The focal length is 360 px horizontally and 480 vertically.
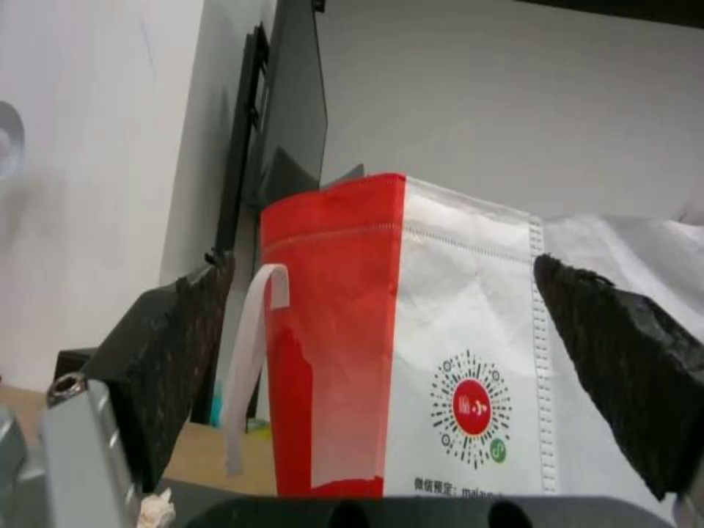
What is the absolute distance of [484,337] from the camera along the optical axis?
0.677ft

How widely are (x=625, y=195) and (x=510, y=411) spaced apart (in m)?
3.129

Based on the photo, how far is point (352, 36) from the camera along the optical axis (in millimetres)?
2395

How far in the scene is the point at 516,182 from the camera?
2488 millimetres

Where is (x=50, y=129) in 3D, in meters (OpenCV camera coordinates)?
(-0.756, -0.251, 0.886)

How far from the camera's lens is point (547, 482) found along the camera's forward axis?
0.190m

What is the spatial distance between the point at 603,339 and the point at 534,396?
0.404ft

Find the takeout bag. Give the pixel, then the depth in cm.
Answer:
[441, 330], 20.5 cm

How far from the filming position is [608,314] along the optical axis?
0.294 ft

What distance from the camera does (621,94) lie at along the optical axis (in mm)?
2622

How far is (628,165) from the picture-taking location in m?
2.607

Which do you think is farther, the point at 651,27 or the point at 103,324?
the point at 651,27

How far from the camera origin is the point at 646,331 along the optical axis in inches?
3.14

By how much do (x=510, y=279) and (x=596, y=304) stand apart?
12.8cm

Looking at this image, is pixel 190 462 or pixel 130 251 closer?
pixel 190 462

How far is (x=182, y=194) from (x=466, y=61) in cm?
208.6

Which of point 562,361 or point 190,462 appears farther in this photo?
point 190,462

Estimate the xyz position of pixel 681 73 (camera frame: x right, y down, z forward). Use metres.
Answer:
(2.420, -1.048, 2.620)
